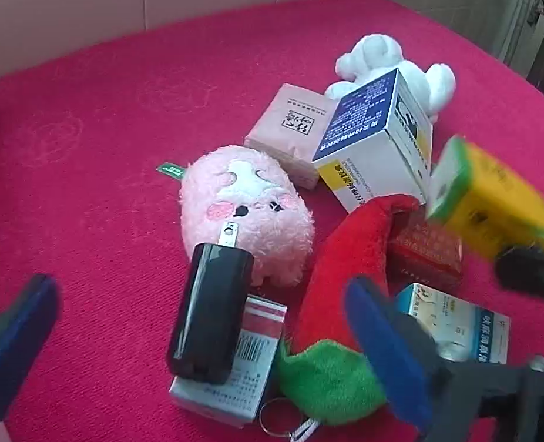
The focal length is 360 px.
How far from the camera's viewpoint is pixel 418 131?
0.201 meters

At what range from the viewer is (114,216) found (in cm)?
19.0

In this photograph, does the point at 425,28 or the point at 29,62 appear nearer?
the point at 29,62

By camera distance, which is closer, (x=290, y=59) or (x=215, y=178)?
(x=215, y=178)

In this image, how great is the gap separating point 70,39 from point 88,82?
0.235 ft

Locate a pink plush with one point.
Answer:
(247, 210)

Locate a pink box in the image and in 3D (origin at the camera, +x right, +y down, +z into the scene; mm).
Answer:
[292,128], at (13, -56, 216)

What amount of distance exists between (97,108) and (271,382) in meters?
0.226

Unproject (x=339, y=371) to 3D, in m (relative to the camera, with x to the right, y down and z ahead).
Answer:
(0.026, 0.054, 0.122)

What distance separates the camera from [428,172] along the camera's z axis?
19.7cm

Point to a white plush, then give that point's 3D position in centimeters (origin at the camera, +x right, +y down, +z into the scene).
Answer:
[377,56], at (8.9, -12.6, 26.0)

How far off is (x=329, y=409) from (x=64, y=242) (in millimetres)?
155

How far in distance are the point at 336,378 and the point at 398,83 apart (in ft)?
0.546

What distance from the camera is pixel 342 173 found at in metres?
0.194

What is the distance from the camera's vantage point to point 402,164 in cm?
17.4

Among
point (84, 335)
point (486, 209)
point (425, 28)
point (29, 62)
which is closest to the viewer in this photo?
point (486, 209)

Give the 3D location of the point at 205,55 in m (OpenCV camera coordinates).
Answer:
(-0.058, -0.154, 0.310)

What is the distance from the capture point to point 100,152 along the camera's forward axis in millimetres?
217

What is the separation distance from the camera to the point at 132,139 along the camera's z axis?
22.9 centimetres

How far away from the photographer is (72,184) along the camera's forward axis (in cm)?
19.7

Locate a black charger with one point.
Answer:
(210,308)
